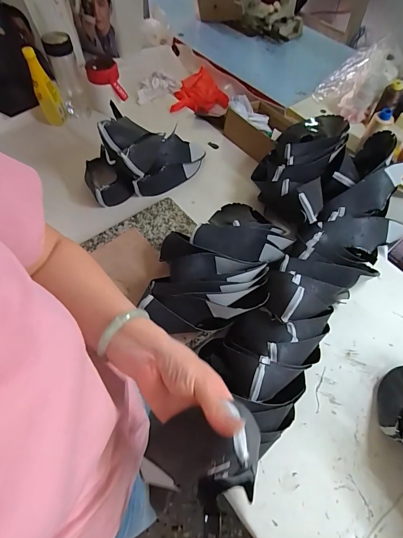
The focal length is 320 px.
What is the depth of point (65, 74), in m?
0.922
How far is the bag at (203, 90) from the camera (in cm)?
115.4
